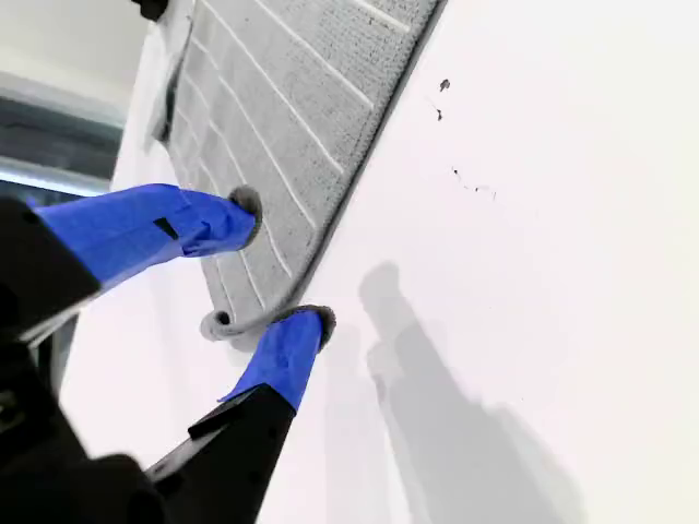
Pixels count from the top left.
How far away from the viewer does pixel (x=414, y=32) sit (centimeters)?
15.6 cm.
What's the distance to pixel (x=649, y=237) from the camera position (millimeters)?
92 mm.
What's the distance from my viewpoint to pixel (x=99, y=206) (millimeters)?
88 mm.
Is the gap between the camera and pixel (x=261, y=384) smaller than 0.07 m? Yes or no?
No.
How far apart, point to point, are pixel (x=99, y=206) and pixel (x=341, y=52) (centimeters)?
13.4 cm.
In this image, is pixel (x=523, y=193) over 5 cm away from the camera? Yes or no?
Yes.
